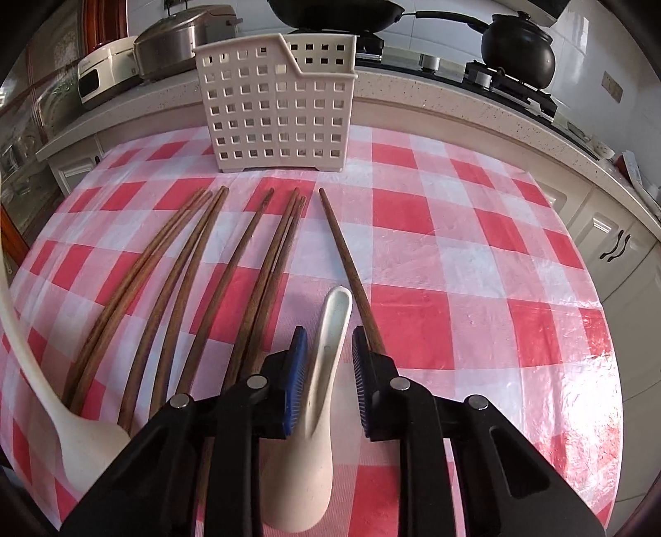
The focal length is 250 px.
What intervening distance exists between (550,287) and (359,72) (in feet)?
1.10

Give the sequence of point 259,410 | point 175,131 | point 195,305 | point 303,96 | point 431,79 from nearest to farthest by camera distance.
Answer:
point 259,410 < point 195,305 < point 303,96 < point 431,79 < point 175,131

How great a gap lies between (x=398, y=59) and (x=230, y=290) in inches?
22.39

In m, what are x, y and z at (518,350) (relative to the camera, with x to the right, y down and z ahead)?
(0.136, 0.056, 0.144)

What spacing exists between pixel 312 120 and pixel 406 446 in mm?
245

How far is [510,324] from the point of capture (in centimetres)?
15.6

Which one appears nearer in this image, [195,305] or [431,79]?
[195,305]

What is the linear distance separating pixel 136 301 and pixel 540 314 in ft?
1.07

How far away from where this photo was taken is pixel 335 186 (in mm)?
240

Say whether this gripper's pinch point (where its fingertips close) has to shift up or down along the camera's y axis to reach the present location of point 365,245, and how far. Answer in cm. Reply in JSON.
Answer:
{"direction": "up", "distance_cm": 5.8}

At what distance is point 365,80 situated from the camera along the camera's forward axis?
0.26 meters

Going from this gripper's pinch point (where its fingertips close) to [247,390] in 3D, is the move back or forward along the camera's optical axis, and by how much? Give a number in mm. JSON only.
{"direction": "back", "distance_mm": 57}

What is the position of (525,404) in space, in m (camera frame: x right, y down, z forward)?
(0.132, 0.090, 0.119)

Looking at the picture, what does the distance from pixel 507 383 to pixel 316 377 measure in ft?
0.42

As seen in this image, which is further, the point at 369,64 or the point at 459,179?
the point at 369,64

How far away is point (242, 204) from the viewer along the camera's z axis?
0.716 feet

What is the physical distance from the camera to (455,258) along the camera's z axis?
19.2cm

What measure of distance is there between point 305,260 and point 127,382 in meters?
0.15

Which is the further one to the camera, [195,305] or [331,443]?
[195,305]

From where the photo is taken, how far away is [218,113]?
0.636 ft

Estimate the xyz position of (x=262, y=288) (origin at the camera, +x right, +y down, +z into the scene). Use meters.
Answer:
(-0.046, 0.010, 0.162)

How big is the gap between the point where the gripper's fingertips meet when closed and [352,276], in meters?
0.06

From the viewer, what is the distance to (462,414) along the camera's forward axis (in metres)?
0.06

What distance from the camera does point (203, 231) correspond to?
19.4 centimetres

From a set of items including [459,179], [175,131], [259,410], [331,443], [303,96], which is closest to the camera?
[259,410]

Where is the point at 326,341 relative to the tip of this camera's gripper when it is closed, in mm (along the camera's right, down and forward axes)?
(-4, 1, 7)

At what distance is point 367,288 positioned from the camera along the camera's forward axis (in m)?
0.17
